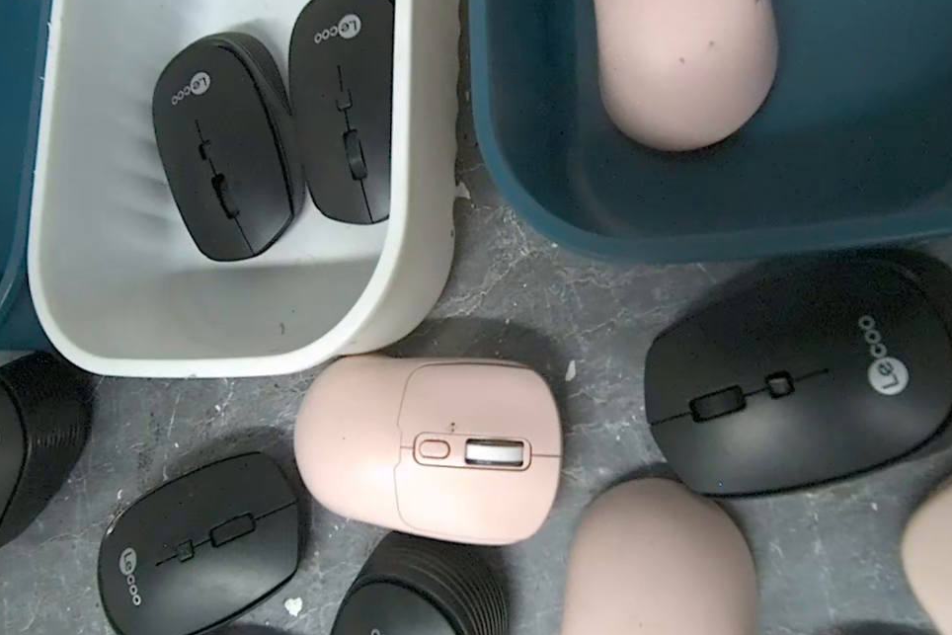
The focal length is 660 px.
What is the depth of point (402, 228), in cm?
19.8
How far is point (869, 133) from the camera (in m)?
0.214
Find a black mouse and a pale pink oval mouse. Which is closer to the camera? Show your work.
Black mouse: at (833, 368), depth ≈ 18.5 cm
Pale pink oval mouse: at (426, 438), depth ≈ 22.0 cm
Depths: 18.5 < 22.0
Answer: black mouse
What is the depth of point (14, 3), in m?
0.375
